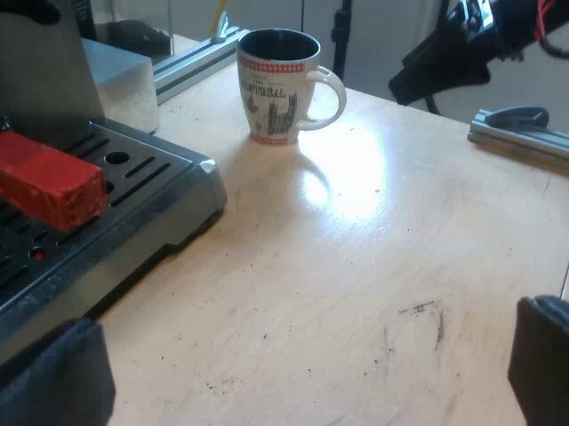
A gripper closing on the cream mug needs an opening of about 0.094 m.
The camera is separated from the cream mug by 0.502 m.
